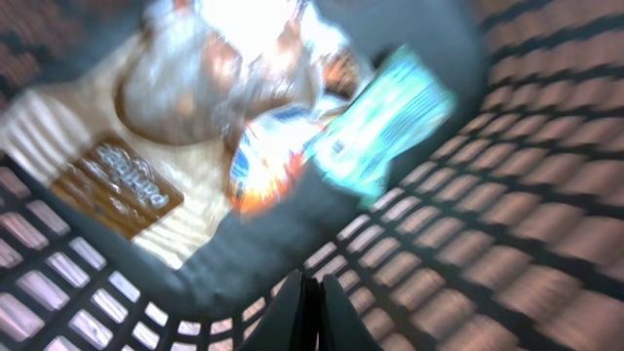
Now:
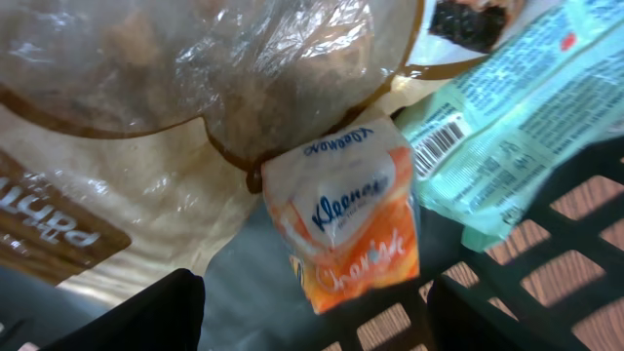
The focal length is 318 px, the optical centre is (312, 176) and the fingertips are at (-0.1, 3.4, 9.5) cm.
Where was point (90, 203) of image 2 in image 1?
[168, 176]
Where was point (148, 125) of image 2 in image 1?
[195, 139]
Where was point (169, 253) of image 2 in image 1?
[201, 209]
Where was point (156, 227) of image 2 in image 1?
[198, 192]
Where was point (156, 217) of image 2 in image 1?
[198, 185]
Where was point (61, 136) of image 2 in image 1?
[158, 145]
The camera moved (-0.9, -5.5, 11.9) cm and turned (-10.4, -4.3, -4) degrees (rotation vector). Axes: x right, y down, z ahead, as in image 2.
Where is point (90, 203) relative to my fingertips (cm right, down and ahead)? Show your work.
Match in image 1: (168, 176)
Lens distortion: small
With the camera's turn undone = (168, 176) rotated by (10.4, 4.3, 4) degrees = (196, 109)
Parallax in x = 196 - 90 = 106 px
Pixels from centre = 196 - 312 = -116 px
Depth = (focal length * move right - pixels from centre * move ahead) / parallax = (318 * (-0.9) - (-116) * 11.9) / 106 = (-286.2 - (-1380.4)) / 106 = 1094.2 / 106 = 10.3 cm
Right of the camera = (x - centre x) * depth / focal length = (90 - 312) * 10.3 / 318 = -7.2 cm
Down from the camera = (y - centre y) * depth / focal length = (203 - 176) * 10.3 / 318 = 0.9 cm
From the fingertips = (right, down, depth) - fingertips = (-7.2, 0.9, 10.3) - (-0.1, 3.4, 9.5) = (-7.1, -2.5, 0.8) cm
If I closed now, would that point be between the fingertips? no
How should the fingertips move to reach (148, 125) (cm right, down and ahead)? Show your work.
Match in image 1: (195, 139)
Lens distortion: small
With the camera's turn undone = (195, 139) rotated by (10.4, 4.3, 4) degrees = (222, 73)
Parallax in x = 222 - 148 = 74 px
Pixels from centre = 222 - 312 = -90 px
Depth = (focal length * move right - pixels from centre * move ahead) / parallax = (318 * (-0.9) - (-90) * 11.9) / 74 = (-286.2 - (-1071)) / 74 = 784.8 / 74 = 10.6 cm
Right of the camera = (x - centre x) * depth / focal length = (148 - 312) * 10.6 / 318 = -5.5 cm
Down from the camera = (y - centre y) * depth / focal length = (125 - 176) * 10.6 / 318 = -1.7 cm
From the fingertips = (right, down, depth) - fingertips = (-5.5, -1.7, 10.6) - (-0.1, 3.4, 9.5) = (-5.4, -5.1, 1.1) cm
If I closed now, would that point be between the fingertips? no
